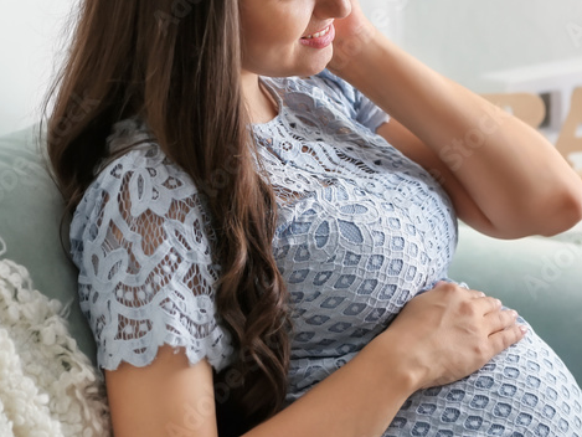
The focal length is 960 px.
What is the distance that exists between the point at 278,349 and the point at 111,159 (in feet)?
0.83

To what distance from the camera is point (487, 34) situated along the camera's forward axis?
6.93 feet

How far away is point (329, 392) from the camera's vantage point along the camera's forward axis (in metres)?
0.92

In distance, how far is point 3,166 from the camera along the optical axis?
988mm

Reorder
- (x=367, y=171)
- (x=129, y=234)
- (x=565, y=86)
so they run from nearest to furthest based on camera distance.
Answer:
(x=129, y=234) < (x=367, y=171) < (x=565, y=86)

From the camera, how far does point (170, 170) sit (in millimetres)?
936

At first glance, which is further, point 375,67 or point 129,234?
point 375,67

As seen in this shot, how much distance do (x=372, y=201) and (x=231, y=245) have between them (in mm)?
181

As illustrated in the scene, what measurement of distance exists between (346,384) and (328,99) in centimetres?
41

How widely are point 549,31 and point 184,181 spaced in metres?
1.37

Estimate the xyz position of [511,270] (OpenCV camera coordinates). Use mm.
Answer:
(304, 71, 1325)

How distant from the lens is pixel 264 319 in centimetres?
92

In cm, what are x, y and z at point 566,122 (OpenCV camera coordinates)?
(52, -18, 183)

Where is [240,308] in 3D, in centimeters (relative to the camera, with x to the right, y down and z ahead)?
(-5, 9, 93)

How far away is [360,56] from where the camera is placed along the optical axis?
1.19 meters

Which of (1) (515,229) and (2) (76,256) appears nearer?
(2) (76,256)

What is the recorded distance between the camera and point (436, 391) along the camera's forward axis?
98 cm

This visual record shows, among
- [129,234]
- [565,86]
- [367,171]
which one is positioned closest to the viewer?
[129,234]

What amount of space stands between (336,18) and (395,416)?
0.42m

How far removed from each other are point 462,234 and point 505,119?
304 mm

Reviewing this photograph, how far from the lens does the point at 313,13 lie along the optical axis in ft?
3.39

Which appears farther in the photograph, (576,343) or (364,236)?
(576,343)

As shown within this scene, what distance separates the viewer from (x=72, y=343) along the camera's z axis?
904 mm
